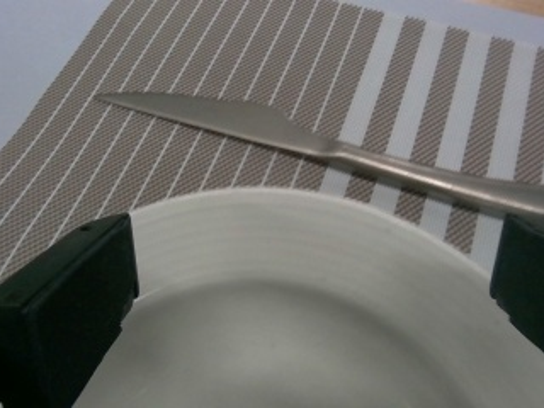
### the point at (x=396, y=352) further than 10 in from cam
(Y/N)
N.

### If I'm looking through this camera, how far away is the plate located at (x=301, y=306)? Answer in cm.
Approx. 12.6 cm.

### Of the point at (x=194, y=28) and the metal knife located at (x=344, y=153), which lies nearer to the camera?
The metal knife located at (x=344, y=153).

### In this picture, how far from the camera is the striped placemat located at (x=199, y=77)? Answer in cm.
Approx. 19.1 cm.

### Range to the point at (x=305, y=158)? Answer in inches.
Approx. 6.7 in.

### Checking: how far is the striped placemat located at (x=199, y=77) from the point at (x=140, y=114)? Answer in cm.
Approx. 3.6 cm.

